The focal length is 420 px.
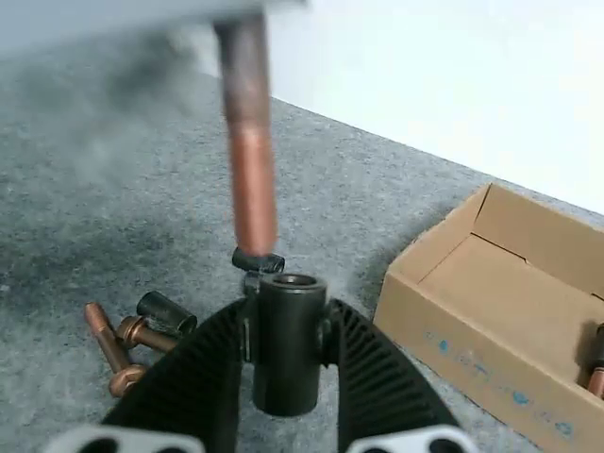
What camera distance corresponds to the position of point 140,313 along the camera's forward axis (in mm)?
263

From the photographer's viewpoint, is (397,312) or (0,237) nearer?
(397,312)

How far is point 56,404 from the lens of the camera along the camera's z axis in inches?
8.63

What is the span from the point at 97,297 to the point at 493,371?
241 mm

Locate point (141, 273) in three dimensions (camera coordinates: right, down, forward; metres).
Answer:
(-0.119, 0.032, 0.296)

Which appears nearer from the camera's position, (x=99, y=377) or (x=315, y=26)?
(x=99, y=377)

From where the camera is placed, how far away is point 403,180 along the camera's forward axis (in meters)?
0.432

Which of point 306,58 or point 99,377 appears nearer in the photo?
point 99,377

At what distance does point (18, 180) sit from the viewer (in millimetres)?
367

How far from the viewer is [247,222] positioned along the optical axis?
100mm

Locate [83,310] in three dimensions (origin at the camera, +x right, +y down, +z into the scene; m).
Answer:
(-0.143, 0.052, 0.267)

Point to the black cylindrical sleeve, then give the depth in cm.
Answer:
(286, 359), 11.5 cm

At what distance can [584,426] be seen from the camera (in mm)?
202

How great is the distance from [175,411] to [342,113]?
0.482 meters

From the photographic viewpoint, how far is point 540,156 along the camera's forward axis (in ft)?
1.393

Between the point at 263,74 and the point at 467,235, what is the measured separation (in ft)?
1.008

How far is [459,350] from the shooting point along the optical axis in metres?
0.236

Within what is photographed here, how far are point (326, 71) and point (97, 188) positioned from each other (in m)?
0.289
